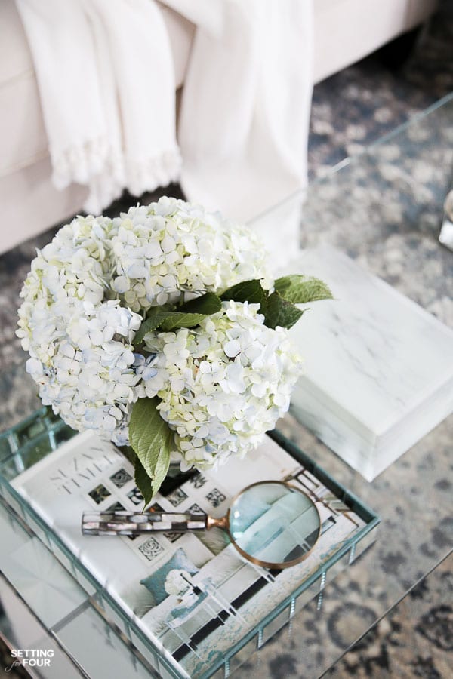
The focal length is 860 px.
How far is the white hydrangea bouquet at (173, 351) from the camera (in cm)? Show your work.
Endpoints: (63, 227), (270, 430)
Real size ≈ 26.5 cm
Size in pixels = √((270 − 63)² + (430 − 227)²) = 290 px
Distance from the camera = focal length × real size ÷ size in pixels = 860 × 26.5 ÷ 290 = 78.6 cm
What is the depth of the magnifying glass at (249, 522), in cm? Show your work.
Endpoints: (81, 525), (320, 525)
Real size ≈ 26.7 cm
Size in pixels = 320 − 81 = 239 px
Distance from the camera = focal length × real size ÷ size in pixels = 860 × 26.7 ÷ 239 = 96.1 cm
